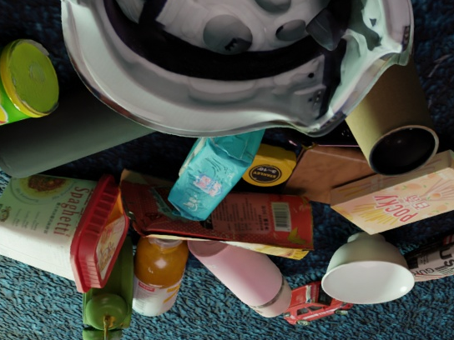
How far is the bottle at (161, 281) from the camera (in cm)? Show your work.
Endpoints: (156, 237), (156, 316)
Actual size ≈ 10.1 cm
Apparent size = 316 - 237 = 79 px
Focal length ≈ 770 px
Depth = focal length · actual size / apparent size = 770 · 10.1 / 79 = 98.4 cm
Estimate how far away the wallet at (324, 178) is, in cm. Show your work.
Endpoints: (291, 175), (374, 174)
Actual size ≈ 9.4 cm
Apparent size = √((374 - 291)² + (175 - 174)²) = 83 px
Depth = focal length · actual size / apparent size = 770 · 9.4 / 83 = 87.2 cm
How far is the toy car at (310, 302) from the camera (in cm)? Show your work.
Endpoints: (287, 321), (352, 303)
Actual size ≈ 9.6 cm
Apparent size = √((352 - 287)² + (321 - 303)²) = 67 px
Depth = focal length · actual size / apparent size = 770 · 9.6 / 67 = 110.3 cm
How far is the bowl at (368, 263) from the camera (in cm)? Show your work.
Endpoints: (321, 280), (415, 280)
Actual size ≈ 12.1 cm
Apparent size = 415 - 321 = 94 px
Depth = focal length · actual size / apparent size = 770 · 12.1 / 94 = 99.1 cm
